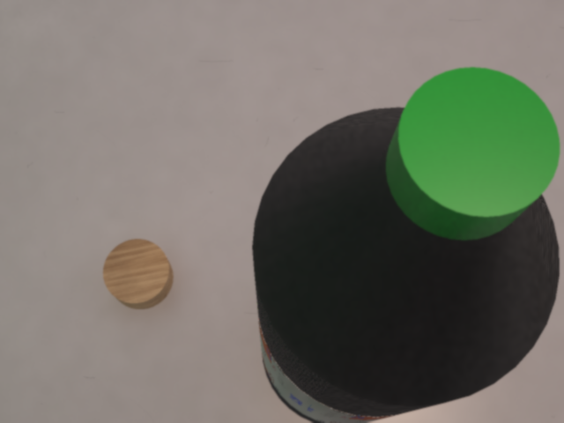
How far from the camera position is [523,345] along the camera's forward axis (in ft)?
0.652

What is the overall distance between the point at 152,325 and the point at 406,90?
22.0 centimetres

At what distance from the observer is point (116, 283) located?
42.4cm

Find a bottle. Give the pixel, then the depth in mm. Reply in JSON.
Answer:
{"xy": [409, 250], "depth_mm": 160}

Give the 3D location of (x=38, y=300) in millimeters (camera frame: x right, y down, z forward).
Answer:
(-144, 52, 441)

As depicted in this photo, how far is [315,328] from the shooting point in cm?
19.2

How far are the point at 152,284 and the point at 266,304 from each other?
229 millimetres

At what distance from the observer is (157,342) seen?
0.434 m

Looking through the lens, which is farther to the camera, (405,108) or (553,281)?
(553,281)

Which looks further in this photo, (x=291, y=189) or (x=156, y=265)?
(x=156, y=265)

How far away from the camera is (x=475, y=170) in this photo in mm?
136

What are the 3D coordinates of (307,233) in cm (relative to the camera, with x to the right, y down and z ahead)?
(0.6, 0.5, 18.6)

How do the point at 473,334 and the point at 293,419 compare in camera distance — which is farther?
the point at 293,419

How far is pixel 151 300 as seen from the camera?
1.397ft

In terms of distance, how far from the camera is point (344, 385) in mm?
199

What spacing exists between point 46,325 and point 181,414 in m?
0.096

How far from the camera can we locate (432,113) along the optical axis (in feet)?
0.457

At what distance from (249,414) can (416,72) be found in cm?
24.2
